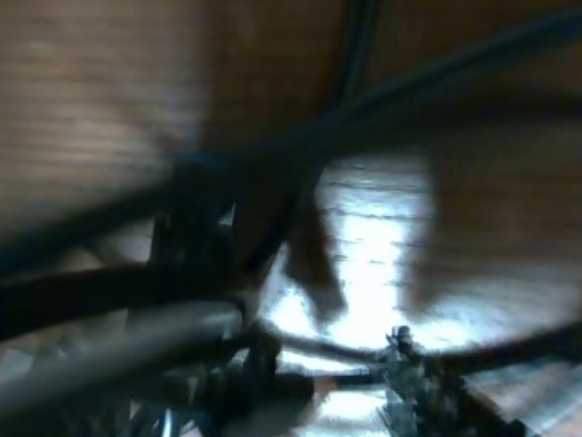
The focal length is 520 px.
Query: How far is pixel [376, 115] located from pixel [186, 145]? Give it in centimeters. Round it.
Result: approximately 4 centimeters
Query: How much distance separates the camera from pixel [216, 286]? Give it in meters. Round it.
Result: approximately 0.11 meters
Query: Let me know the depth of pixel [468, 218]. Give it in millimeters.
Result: approximately 97 millimeters
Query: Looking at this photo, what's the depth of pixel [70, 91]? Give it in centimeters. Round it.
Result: approximately 10 centimeters
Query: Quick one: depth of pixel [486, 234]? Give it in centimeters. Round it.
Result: approximately 10 centimeters
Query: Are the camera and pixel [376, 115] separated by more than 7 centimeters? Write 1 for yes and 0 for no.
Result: 1
